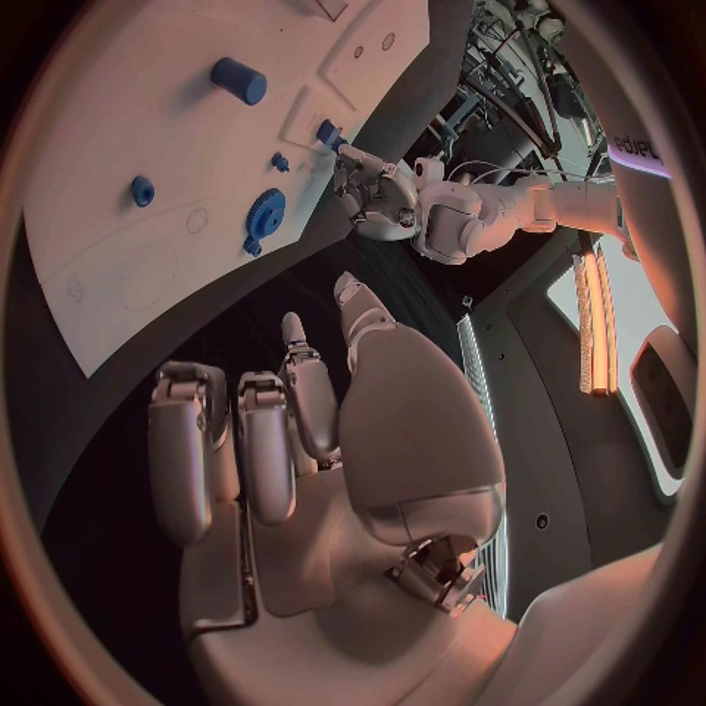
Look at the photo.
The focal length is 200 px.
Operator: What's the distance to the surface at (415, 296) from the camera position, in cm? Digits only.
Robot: 197
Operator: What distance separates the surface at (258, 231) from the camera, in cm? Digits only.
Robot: 22
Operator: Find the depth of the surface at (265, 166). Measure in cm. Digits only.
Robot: 17
